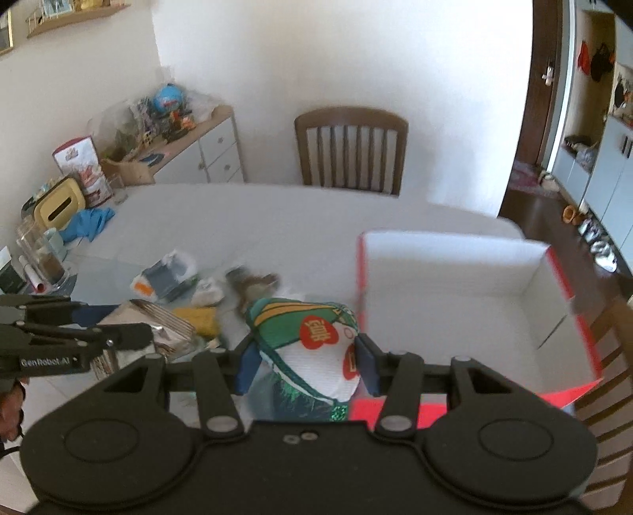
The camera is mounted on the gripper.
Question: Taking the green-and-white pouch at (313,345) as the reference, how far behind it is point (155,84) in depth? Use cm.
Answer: 92.0

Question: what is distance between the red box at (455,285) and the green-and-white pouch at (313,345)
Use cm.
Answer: 34.1

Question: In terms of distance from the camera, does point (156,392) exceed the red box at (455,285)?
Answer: no

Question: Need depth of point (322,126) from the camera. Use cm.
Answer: 107.9

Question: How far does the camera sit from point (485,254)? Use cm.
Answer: 34.8

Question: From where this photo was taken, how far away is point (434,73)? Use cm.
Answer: 88.4

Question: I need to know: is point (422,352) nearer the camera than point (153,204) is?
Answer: yes

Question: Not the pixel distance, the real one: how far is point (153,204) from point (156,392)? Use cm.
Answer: 75.0

